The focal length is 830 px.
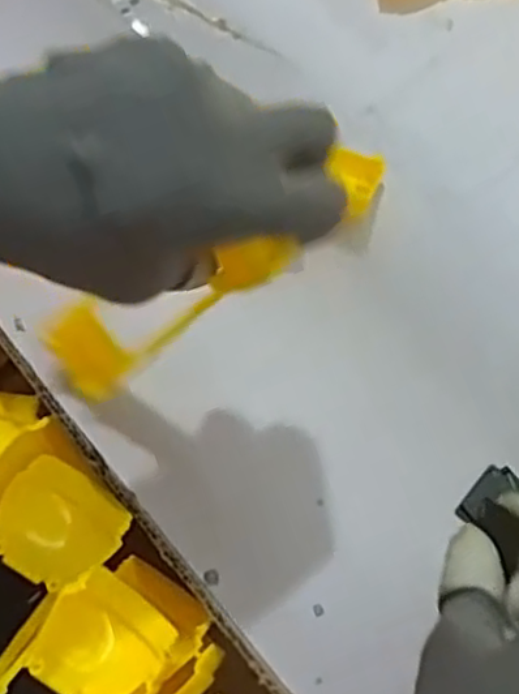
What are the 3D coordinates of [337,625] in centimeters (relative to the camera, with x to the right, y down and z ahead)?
(3.6, 12.7, 38.3)

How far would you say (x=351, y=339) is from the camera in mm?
432

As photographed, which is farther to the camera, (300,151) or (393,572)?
(393,572)

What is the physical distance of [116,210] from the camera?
0.252 metres

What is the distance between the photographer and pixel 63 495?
368 mm

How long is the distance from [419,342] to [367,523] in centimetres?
9.8

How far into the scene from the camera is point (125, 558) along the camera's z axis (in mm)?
382

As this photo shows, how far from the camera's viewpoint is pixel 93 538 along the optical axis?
1.214ft

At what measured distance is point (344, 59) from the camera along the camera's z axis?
49.2 cm

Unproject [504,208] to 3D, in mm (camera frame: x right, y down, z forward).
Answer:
(138, -78, 455)

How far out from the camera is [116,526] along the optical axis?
37.0 cm

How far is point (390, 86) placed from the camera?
0.484m

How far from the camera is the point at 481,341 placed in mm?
432

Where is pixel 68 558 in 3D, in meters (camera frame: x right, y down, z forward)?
(-0.083, 0.092, 0.373)

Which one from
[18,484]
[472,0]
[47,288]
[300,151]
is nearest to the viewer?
[300,151]

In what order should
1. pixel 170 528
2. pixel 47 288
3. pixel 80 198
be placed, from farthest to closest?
pixel 47 288 → pixel 170 528 → pixel 80 198

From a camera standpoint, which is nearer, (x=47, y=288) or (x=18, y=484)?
(x=18, y=484)

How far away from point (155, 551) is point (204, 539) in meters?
0.034

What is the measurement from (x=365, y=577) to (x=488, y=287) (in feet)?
0.543

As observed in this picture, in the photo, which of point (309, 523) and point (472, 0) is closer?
point (309, 523)

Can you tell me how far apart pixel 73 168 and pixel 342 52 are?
11.79 inches

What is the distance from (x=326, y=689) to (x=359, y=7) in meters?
0.385

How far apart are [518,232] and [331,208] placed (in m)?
0.204
